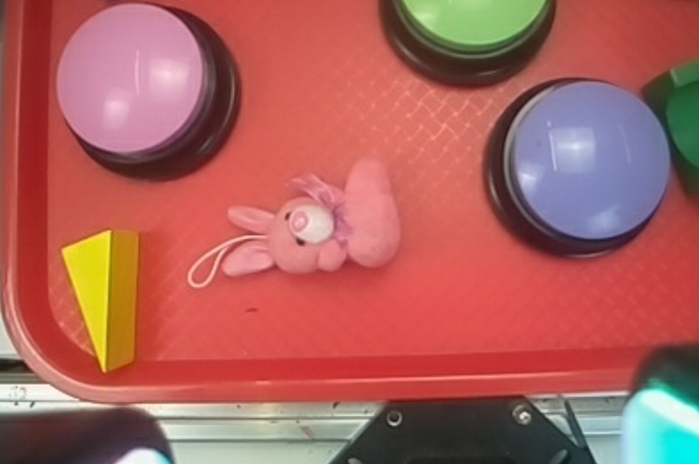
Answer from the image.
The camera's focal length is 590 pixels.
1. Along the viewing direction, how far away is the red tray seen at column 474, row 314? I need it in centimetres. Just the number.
29.3
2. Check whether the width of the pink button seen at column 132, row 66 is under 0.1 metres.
Yes
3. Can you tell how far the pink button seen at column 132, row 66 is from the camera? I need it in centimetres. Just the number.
25.9
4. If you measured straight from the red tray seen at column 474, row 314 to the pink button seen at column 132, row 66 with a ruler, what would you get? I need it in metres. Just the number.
0.199
